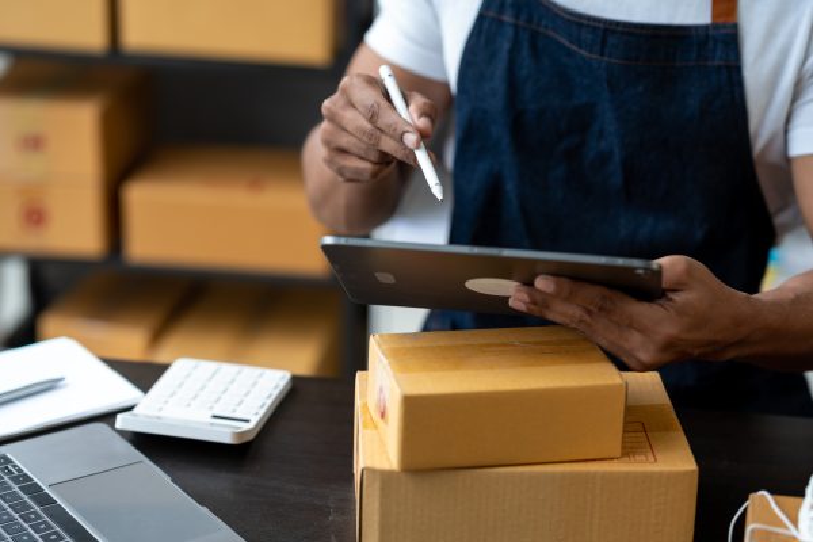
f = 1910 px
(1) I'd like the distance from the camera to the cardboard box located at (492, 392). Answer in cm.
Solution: I'd say 132.3 cm.
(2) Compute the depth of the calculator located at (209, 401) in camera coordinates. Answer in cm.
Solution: It's 156.0 cm away.
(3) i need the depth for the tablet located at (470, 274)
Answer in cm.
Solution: 135.0 cm, roughly.
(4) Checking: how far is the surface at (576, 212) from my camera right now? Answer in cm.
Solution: Its depth is about 175.9 cm.
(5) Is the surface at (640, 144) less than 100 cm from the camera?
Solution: nope
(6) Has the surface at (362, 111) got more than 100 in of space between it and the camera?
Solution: nope
